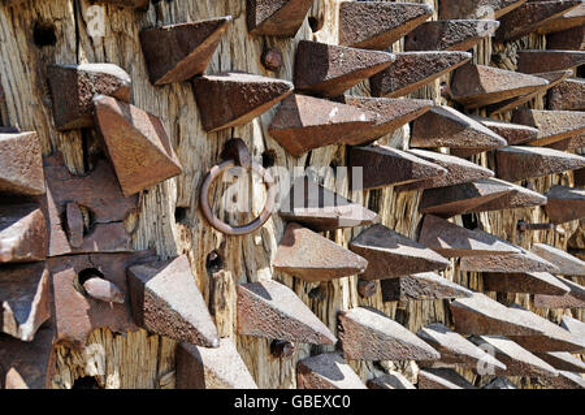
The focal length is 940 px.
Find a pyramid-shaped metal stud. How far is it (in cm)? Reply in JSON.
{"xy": [316, 122], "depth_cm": 96.6}
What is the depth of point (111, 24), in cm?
86.2
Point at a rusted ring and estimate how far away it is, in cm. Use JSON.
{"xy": [221, 223], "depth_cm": 92.5}
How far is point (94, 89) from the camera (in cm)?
80.3
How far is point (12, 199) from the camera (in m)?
0.807
